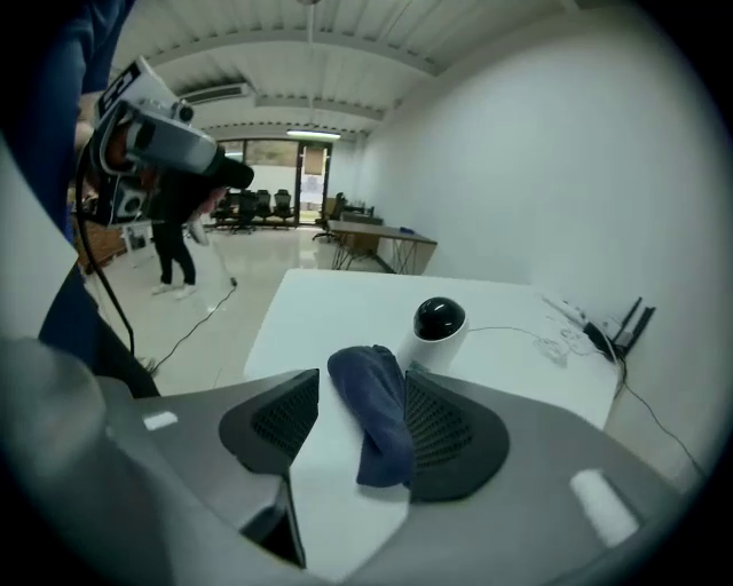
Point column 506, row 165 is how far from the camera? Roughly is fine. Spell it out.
Thirty inches.
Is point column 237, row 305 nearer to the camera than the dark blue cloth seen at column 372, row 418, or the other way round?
The dark blue cloth seen at column 372, row 418.
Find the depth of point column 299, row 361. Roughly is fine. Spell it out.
Eight inches.
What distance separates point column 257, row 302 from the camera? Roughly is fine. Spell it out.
Fifty-seven inches.
